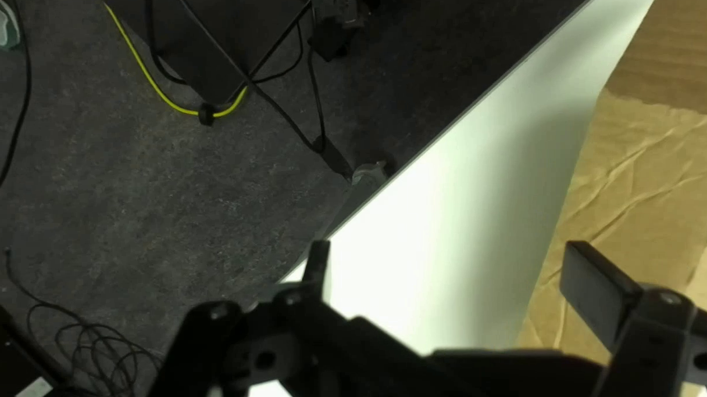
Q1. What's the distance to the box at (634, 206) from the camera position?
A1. I'd say 0.196 m.

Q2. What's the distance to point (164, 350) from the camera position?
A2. I'd say 1.518 m.

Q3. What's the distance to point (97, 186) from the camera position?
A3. I'd say 1.337 m.

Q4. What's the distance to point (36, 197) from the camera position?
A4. I'd say 1.388 m.

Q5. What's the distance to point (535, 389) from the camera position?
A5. I'd say 0.084 m.

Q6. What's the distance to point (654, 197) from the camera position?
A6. I'd say 0.190 m.

